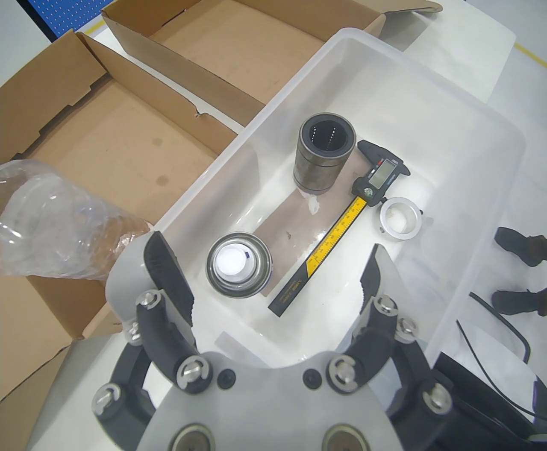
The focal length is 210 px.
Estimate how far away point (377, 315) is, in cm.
8.0
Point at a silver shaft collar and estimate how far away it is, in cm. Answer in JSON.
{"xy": [400, 217], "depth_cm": 23.5}
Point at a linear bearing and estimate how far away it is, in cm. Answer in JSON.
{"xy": [323, 155], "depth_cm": 17.4}
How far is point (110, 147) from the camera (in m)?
0.261
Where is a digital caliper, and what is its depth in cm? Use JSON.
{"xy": [342, 218], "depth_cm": 22.8}
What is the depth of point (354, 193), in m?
0.235
